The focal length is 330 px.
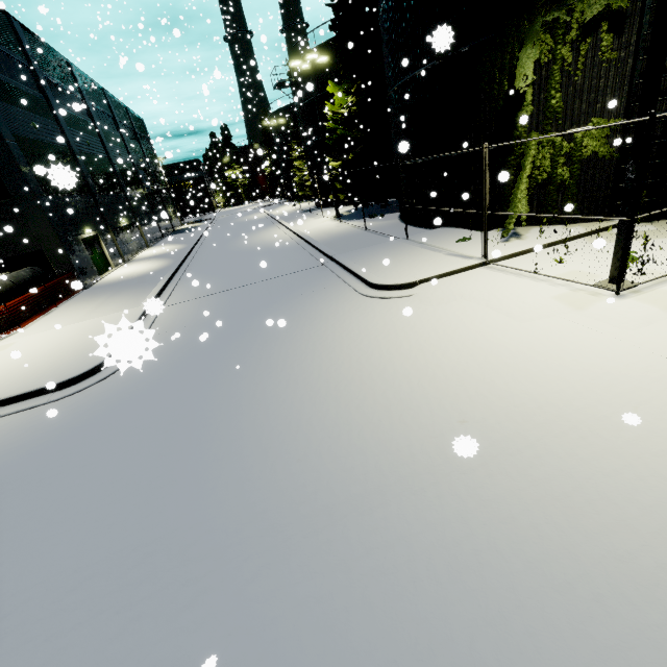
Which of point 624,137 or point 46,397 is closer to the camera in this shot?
point 46,397

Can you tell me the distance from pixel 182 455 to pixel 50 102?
28509 mm

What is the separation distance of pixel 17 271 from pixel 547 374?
22653mm

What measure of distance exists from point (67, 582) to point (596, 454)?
603cm

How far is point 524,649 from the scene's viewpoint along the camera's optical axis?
2484 millimetres

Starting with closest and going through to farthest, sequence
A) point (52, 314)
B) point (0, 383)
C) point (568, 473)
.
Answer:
1. point (568, 473)
2. point (0, 383)
3. point (52, 314)

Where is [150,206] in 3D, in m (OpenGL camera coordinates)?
(-21.29, 14.74, -38.81)

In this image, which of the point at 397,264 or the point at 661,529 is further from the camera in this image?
the point at 397,264

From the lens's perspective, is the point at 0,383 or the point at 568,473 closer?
the point at 568,473

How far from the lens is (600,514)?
10.5ft

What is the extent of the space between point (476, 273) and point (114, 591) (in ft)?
31.4

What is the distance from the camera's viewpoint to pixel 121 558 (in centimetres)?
378

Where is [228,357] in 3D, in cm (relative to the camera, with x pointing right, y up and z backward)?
(-246, -57, -783)

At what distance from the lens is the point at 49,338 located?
36.9 feet

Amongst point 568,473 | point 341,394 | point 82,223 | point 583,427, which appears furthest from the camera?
point 82,223

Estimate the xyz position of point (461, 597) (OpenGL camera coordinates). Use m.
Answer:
(1.09, -2.25, -2.84)

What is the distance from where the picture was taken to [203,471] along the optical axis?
15.5ft

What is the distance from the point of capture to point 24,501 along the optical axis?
4.90 meters

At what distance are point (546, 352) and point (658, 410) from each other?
5.48 ft

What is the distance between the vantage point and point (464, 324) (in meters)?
7.06

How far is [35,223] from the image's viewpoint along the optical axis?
17344 millimetres

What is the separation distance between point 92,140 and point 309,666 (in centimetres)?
3651

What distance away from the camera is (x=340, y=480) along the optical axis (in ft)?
13.5
